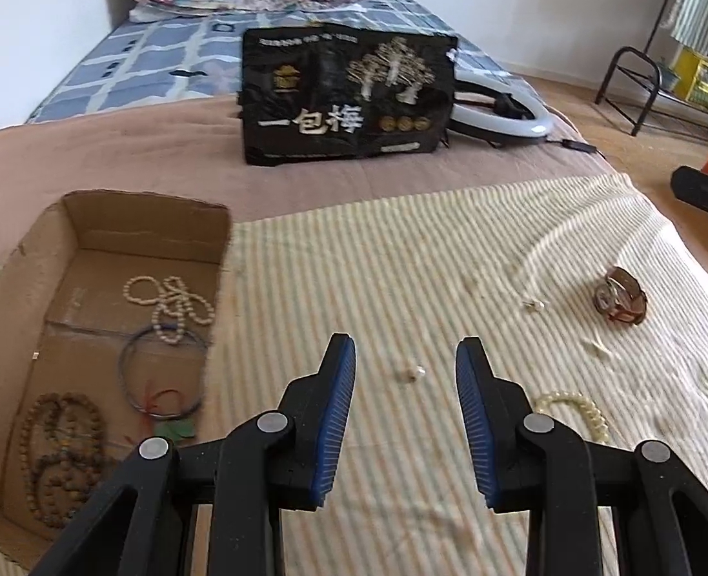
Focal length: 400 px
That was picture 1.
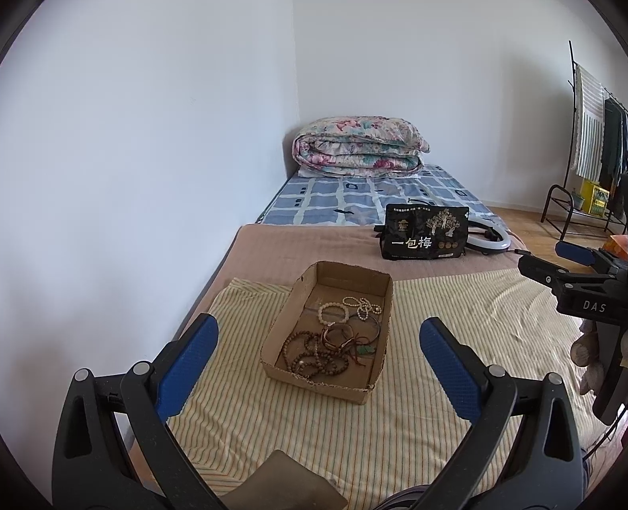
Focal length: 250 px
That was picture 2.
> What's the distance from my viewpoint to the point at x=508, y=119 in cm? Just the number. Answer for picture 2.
125.7
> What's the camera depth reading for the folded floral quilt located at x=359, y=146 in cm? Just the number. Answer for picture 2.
118.5
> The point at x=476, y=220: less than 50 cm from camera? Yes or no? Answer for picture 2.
no
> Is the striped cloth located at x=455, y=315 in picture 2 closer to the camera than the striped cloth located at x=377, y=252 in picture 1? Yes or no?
no
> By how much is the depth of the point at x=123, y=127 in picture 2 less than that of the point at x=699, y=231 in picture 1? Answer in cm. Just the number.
76.8
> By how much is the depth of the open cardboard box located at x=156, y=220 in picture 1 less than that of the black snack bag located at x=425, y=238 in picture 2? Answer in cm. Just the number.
30.1
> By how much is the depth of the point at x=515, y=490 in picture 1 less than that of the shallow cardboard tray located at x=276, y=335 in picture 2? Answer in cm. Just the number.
31.8
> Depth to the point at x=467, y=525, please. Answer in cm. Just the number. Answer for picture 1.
20.8
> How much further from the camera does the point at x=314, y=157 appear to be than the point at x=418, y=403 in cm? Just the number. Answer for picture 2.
91.4
